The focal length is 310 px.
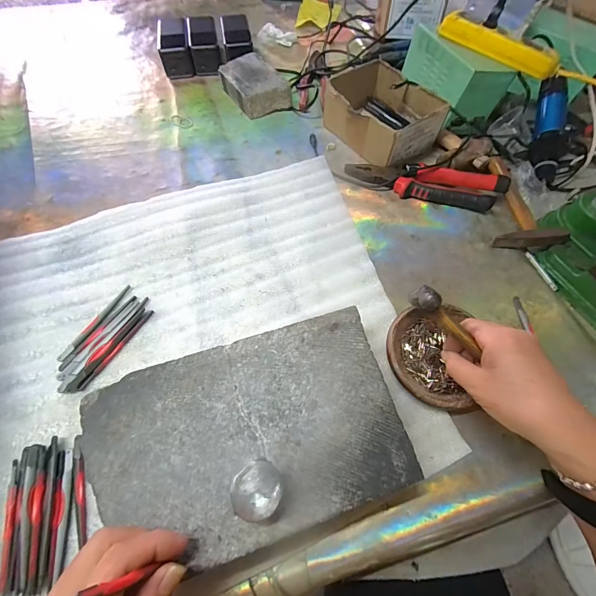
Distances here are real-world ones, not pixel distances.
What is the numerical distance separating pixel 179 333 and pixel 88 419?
4.63 inches

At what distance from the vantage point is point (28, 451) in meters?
0.280

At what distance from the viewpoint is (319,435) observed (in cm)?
24.7

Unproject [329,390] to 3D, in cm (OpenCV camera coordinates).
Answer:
(2.7, 7.8, 26.3)

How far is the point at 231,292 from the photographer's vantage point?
37.0cm

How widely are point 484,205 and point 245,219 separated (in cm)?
33.5

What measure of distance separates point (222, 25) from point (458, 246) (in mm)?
642

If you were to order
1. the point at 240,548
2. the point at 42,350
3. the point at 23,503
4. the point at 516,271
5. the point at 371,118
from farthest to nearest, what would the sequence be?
the point at 371,118
the point at 516,271
the point at 42,350
the point at 23,503
the point at 240,548

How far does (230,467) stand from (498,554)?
294 millimetres

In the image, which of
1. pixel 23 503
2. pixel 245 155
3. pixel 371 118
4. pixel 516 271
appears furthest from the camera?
pixel 245 155

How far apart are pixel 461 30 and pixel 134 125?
21.69 inches

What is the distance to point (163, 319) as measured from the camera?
353 mm

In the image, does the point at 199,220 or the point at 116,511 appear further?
the point at 199,220

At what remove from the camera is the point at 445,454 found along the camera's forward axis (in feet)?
0.958

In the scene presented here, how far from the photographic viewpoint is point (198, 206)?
425mm

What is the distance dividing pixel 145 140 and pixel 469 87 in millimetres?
518

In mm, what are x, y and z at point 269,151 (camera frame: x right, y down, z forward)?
(-46, -240, 509)

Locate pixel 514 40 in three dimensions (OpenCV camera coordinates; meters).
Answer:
(0.323, -0.384, 0.462)

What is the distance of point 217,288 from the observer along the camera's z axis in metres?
0.373

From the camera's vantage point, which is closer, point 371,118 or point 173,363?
point 173,363

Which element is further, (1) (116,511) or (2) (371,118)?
(2) (371,118)

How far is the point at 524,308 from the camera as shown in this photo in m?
0.371

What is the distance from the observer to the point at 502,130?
498 millimetres
